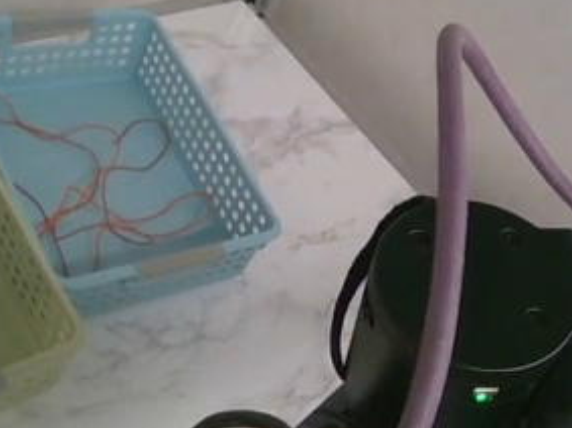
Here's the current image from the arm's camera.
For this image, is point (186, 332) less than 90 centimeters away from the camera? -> yes
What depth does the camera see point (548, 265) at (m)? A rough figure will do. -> 0.22 meters
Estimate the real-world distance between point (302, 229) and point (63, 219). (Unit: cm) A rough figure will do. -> 24 centimeters
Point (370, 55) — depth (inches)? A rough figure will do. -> 39 inches
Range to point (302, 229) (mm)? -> 815 millimeters
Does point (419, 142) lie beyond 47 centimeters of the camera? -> yes
